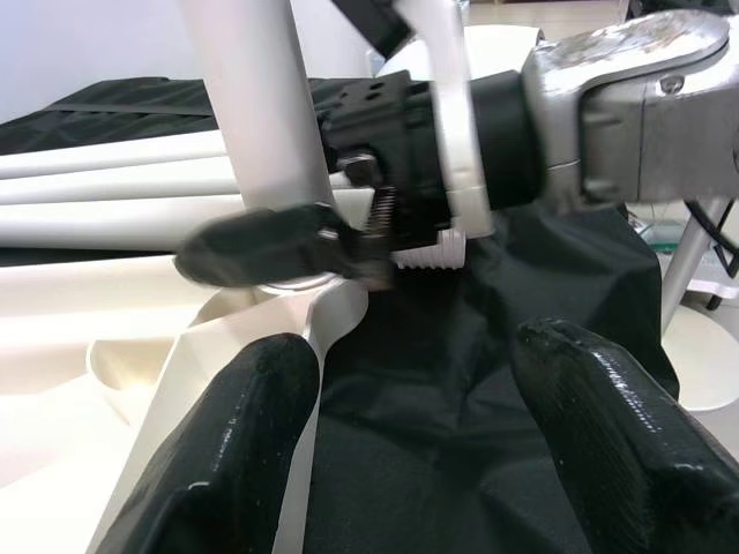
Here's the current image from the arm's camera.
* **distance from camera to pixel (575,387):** 0.07 m
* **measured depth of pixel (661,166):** 0.13 m
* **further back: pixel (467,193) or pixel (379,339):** Pixel (379,339)
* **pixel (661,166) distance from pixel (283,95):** 0.13 m
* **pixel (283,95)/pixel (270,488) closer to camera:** Pixel (270,488)
